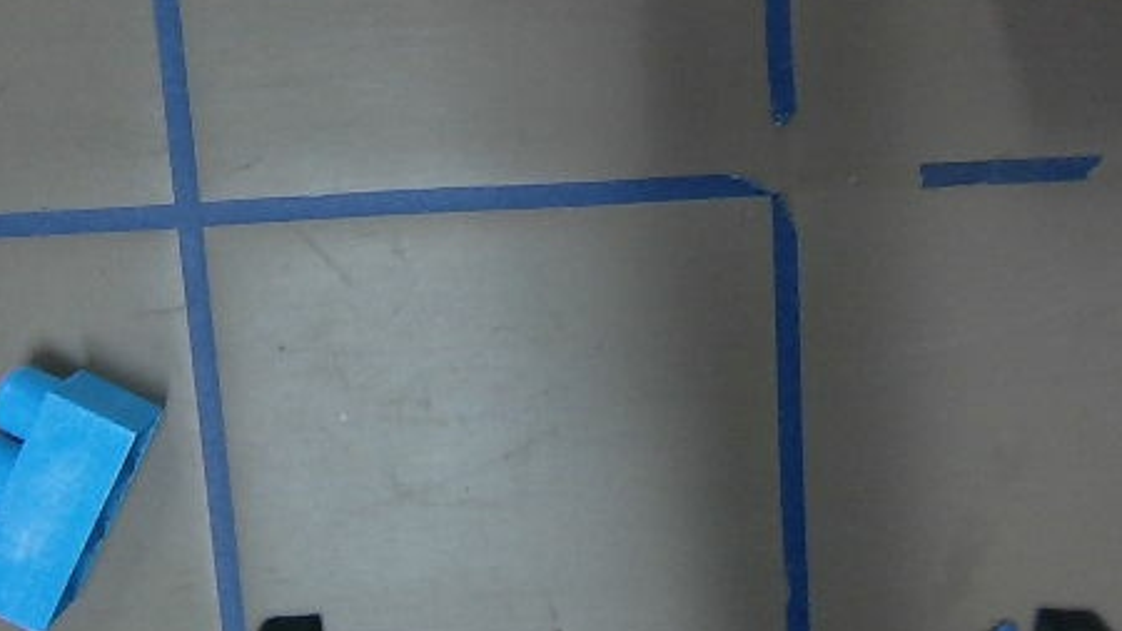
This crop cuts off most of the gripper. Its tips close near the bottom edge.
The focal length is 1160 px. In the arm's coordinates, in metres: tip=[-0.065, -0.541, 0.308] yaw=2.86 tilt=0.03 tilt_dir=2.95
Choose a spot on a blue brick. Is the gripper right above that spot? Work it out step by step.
Blue brick: pixel (48, 482)
Where the gripper would land: (605, 267)
Offset right in the image ≈ -0.220 m
Offset up in the image ≈ -0.074 m
Image right, in the arm's axes = (cos(yaw), sin(yaw)) = (cos(2.86), sin(2.86)) = (-0.961, 0.278)
Image up, in the arm's axes = (-sin(yaw), cos(yaw)) = (-0.278, -0.961)
Move = offset right × image right + offset up × image up = -0.220 × (-0.961, 0.278) + (-0.074) × (-0.278, -0.961) = (0.232, 0.010) m
New position = tip + move = (-0.065, -0.541) + (0.232, 0.010) = (0.167, -0.531) m
Distance to move = √(0.232² + 0.010²) = 0.232 m
Lined up (within 0.02 m)? 0.232 ≥ 0.02, so no
